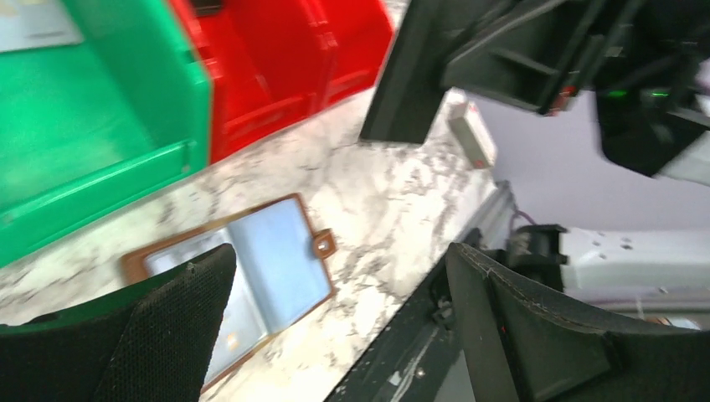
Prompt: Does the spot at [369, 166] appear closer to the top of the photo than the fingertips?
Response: Yes

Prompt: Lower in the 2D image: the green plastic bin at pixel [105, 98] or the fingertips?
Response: The fingertips

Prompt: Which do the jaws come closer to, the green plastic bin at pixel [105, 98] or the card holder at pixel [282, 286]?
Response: The card holder

